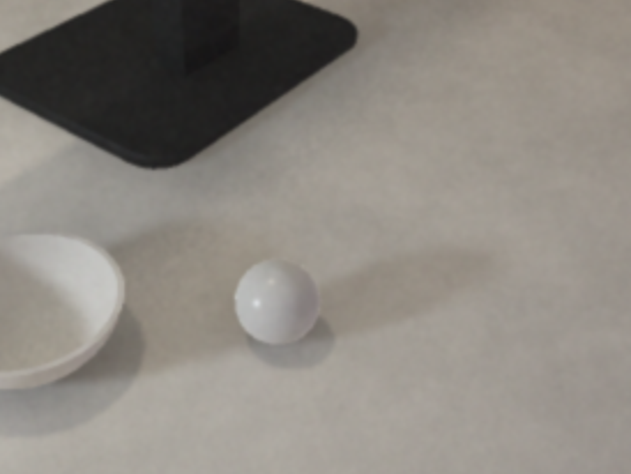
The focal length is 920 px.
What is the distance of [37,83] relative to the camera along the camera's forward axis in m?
0.578

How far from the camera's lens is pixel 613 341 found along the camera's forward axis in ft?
1.464

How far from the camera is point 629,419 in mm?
410

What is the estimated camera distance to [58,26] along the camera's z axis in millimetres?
635

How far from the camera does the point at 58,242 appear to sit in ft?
1.450

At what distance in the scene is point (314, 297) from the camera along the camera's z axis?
41.9 centimetres

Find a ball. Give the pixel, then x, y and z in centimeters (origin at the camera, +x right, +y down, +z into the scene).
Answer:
[277,302], at (-1.7, 2.9, 40.9)

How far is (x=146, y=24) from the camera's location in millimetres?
643

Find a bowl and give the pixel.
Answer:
(17, 309)
